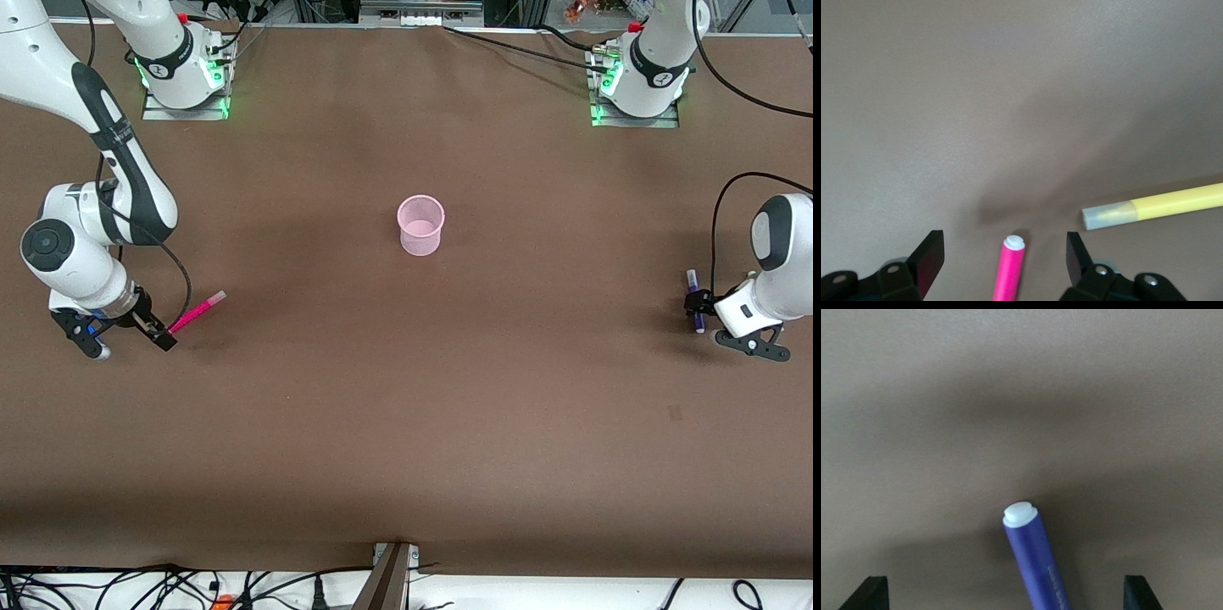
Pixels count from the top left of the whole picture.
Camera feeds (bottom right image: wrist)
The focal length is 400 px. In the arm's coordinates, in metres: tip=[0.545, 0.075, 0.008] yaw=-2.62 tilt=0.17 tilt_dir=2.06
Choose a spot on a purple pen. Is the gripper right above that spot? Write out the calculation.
Purple pen: at (1048, 596)
Where the gripper would land: (1009, 562)
Gap right in the image ≈ 0.018 m
Gap up in the image ≈ -0.009 m
Image right, in the arm's axes = (cos(yaw), sin(yaw)) = (cos(-2.62), sin(-2.62)) = (-0.867, -0.498)
Image up, in the arm's axes = (-sin(yaw), cos(yaw)) = (0.498, -0.867)
Move = gap right × image right + gap up × image up = 0.018 × (-0.867, -0.498) + (-0.009) × (0.498, -0.867) = (-0.020, -0.001) m
Target = tip + move = (0.545, 0.075) + (-0.020, -0.001) = (0.525, 0.074) m
Length of the move = √((-0.020)² + (-0.001)²) = 0.02002 m
Lined up (within 0.02 m)? 0.02002 ≥ 0.02, so no
